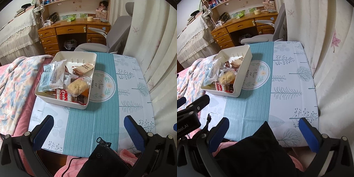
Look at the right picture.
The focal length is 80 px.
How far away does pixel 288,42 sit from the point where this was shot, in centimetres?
About 53.7 cm.
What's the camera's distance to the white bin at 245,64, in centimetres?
Roughly 42.3 cm.
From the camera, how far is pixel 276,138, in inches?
11.5 in or so.
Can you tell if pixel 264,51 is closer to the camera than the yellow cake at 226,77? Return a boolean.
False
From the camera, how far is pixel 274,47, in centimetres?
The depth is 52.7 cm.
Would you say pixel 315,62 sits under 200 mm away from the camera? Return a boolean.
False
